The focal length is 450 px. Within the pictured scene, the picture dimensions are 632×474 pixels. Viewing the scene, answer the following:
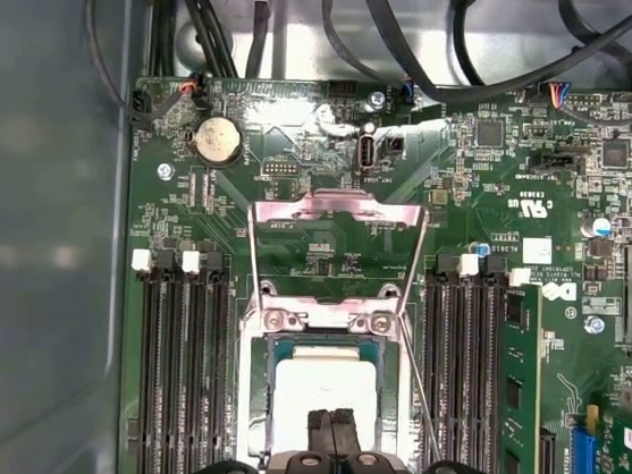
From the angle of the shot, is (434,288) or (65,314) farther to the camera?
(434,288)

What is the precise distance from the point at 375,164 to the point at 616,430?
0.15m

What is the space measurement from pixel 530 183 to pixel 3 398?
21.7cm

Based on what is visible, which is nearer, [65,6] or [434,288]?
[65,6]

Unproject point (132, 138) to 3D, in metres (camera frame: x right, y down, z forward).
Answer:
(-0.084, -0.045, 0.203)

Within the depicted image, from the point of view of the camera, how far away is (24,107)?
130 millimetres

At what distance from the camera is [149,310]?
7.70 inches

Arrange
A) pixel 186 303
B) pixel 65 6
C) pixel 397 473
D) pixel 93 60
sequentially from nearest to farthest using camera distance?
pixel 397 473 < pixel 65 6 < pixel 93 60 < pixel 186 303

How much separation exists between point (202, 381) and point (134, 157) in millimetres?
106

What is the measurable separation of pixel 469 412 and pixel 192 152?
0.17 metres

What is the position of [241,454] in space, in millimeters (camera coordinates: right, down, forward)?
(-33, 96, 196)

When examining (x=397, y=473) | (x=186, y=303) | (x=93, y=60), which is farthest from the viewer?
(x=186, y=303)

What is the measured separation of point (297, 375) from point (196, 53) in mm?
162

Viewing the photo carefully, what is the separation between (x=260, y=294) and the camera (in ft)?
0.65

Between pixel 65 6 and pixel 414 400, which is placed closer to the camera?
pixel 65 6

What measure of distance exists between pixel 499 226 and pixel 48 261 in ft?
0.60

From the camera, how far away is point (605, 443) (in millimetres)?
186

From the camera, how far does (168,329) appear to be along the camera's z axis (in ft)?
0.64

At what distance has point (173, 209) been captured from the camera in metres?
0.20

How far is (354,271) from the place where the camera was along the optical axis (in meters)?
0.20

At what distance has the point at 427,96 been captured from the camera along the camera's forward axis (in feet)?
0.69

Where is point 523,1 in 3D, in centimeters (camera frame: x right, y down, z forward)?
(10.4, -11.8, 22.7)

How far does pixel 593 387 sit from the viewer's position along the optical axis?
204mm
